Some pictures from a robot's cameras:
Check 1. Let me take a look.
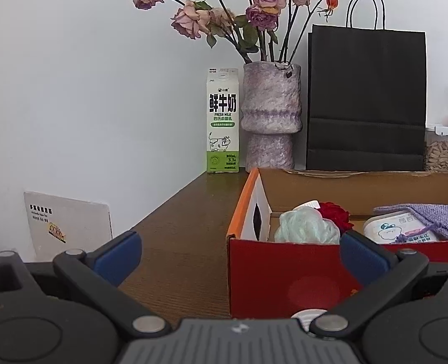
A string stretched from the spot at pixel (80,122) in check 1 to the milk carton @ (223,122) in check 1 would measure 49.7 cm.
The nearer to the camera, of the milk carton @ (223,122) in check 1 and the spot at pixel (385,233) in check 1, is the spot at pixel (385,233) in check 1.
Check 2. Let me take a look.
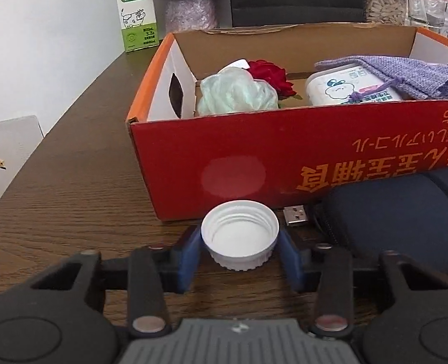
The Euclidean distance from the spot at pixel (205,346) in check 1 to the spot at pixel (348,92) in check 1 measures 62.2 cm.
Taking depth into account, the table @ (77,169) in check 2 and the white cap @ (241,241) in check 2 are 17.5 cm apart.
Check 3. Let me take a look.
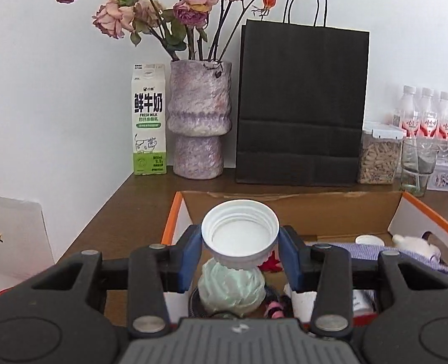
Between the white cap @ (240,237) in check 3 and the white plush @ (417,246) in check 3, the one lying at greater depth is the white plush.
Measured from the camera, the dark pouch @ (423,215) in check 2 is 13.0 cm away.
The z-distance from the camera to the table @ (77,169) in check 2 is 25.5 cm.
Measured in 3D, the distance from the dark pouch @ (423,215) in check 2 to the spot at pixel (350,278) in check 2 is 8.1 cm.
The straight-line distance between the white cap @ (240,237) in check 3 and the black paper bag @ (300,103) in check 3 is 48.8 cm.
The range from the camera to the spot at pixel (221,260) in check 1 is 32.3 cm.
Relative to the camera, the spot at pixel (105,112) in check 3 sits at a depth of 72.0 cm.
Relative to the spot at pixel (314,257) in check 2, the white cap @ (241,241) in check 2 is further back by 5.2 cm.
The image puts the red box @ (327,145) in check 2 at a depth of 16.0 cm.
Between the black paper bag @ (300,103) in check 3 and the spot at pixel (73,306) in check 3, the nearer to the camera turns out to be the spot at pixel (73,306) in check 3.
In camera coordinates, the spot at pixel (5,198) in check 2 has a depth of 23.1 cm.
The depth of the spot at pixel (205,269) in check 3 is 27.6 cm.
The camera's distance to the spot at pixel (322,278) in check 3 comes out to 8.3 cm.
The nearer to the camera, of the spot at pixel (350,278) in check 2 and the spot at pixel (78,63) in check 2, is the spot at pixel (350,278) in check 2.
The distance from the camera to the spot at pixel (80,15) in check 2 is 60.1 cm.
